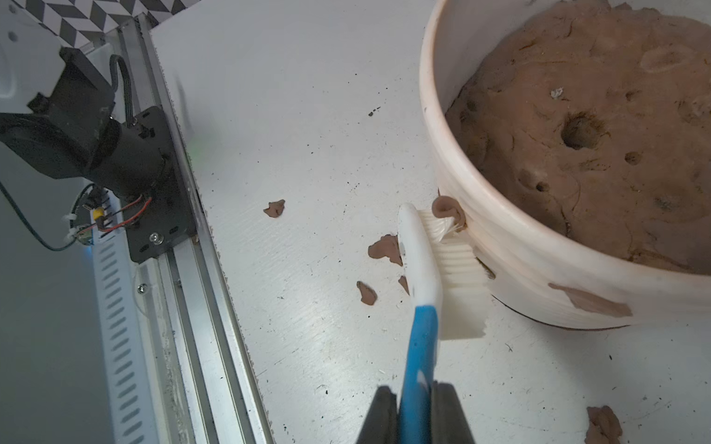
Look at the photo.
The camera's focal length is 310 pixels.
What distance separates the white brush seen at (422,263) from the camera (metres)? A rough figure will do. I'd estimate 0.12 m.
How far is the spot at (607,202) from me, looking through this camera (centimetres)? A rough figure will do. The camera is 14 cm from the spot at (607,202).
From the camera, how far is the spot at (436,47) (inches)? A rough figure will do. The spot at (436,47) sits about 6 in away.
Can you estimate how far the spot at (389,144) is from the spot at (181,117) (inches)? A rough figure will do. roughly 11 in
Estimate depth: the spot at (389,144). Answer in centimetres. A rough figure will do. 32 cm, roughly.
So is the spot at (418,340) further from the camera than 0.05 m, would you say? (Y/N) Y
